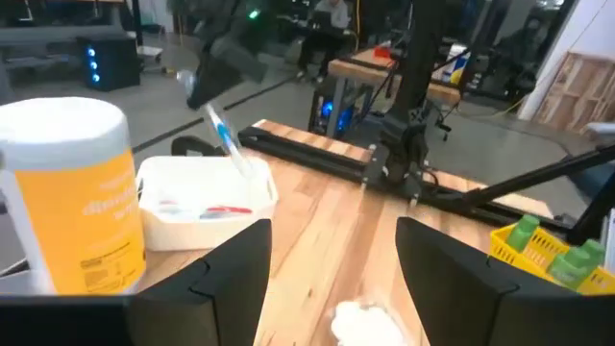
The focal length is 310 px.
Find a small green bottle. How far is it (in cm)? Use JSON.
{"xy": [520, 236], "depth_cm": 48.9}
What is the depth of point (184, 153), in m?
0.666
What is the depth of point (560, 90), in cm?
433.2
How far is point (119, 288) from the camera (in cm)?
35.2
